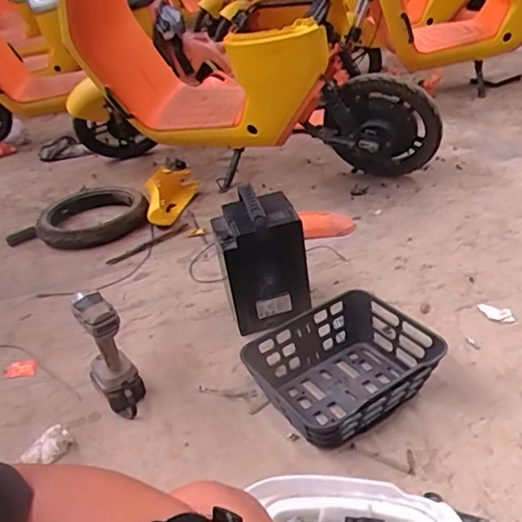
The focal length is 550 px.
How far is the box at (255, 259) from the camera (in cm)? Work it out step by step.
Edges: (246, 183), (278, 326)
Real span across the line of sight ≈ 32.5 cm
Apparent span = sqrt((278 - 246)^2 + (326 - 183)^2) = 147 px
Depth = focal length * real span / apparent span = 550 * 32.5 / 147 = 121.6 cm
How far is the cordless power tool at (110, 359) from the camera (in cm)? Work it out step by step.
Edges: (85, 292), (132, 419)
Real span across the line of sight ≈ 25.9 cm
Apparent span = sqrt((132 - 85)^2 + (419 - 292)^2) = 135 px
Depth = focal length * real span / apparent span = 550 * 25.9 / 135 = 105.5 cm
